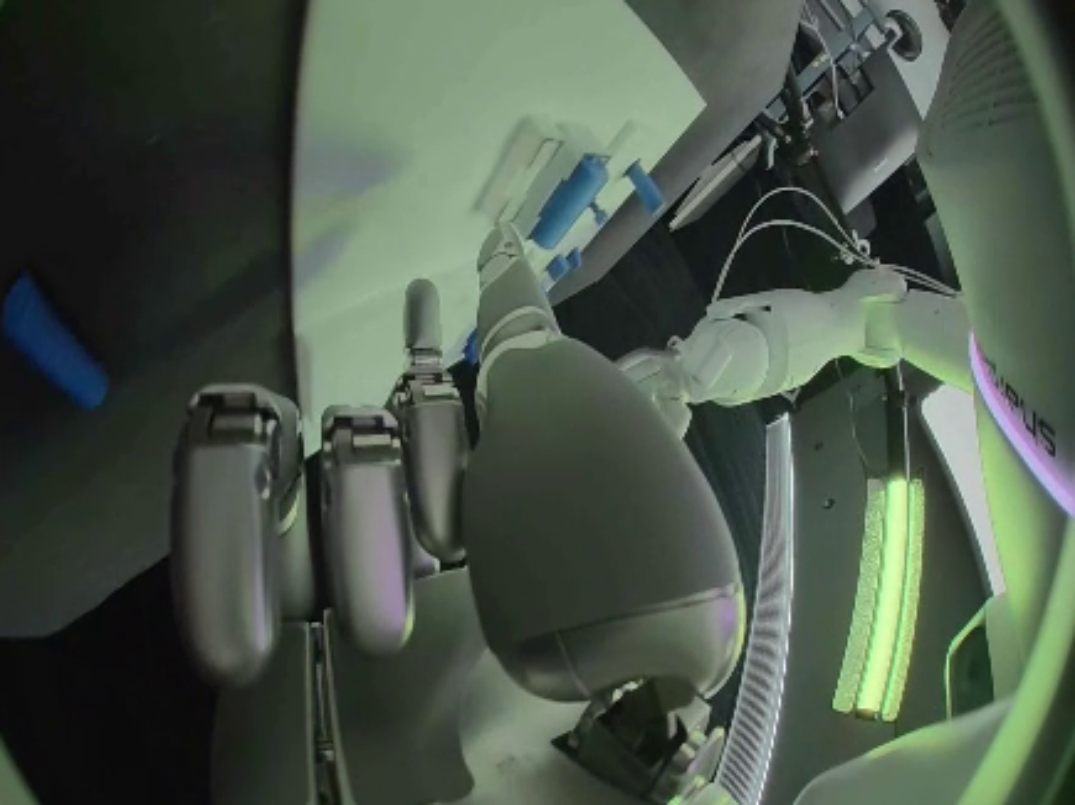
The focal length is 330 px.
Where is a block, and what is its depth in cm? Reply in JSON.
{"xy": [562, 196], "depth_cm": 19.2}
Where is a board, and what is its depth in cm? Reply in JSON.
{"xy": [453, 3], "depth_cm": 7.9}
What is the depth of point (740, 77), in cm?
27.4
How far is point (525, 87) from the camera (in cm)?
13.1
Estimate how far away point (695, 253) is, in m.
2.238
